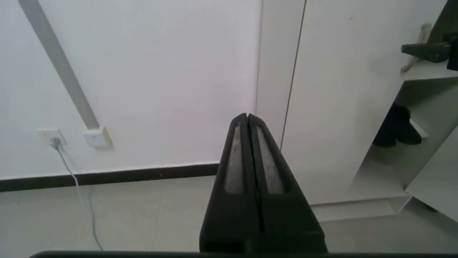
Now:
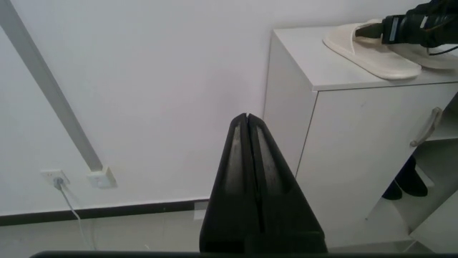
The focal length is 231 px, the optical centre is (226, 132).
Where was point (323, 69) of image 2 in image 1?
out of view
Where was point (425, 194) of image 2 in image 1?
[419, 142]
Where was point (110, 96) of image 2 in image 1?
[107, 44]
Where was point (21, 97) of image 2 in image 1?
[18, 43]
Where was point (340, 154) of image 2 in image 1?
[332, 78]
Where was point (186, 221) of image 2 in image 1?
[184, 189]
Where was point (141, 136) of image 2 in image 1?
[137, 91]
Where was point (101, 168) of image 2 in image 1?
[97, 127]
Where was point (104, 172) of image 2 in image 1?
[100, 130]
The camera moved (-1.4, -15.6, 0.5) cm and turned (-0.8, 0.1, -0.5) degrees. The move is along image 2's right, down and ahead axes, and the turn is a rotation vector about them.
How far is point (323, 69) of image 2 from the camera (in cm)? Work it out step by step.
In image 1: out of view, so can't triangulate
Depth ≈ 37.5 cm
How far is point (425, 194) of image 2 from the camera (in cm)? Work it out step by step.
In image 1: (419, 142)
Lens distortion: too large to triangulate
Depth ≈ 66.1 cm
